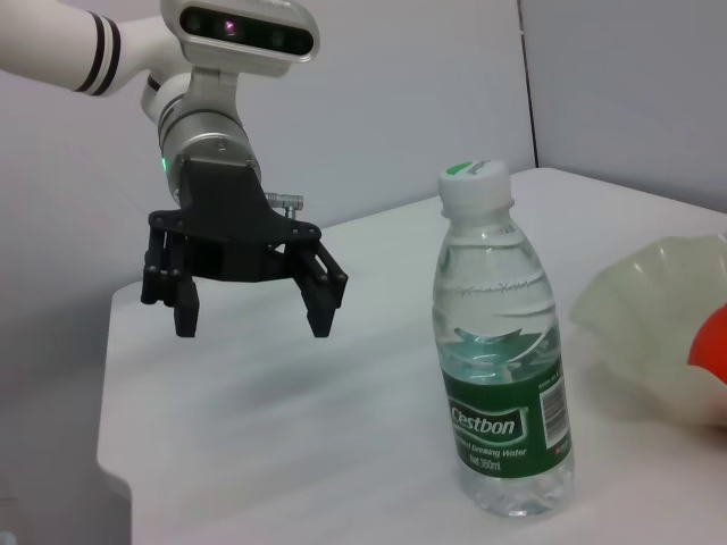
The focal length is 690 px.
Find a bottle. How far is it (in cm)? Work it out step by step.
Location: (506, 363)
Edge pixels: (436, 349), (558, 329)
Size in the image = sqrt((558 - 436)^2 + (349 - 329)^2) = 124 px
True size ≈ 5.9 cm
Depth = focal length * true size / size in the image = 690 * 5.9 / 124 = 32.8 cm
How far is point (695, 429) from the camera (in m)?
0.391
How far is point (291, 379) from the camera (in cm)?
53.9
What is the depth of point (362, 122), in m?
0.876
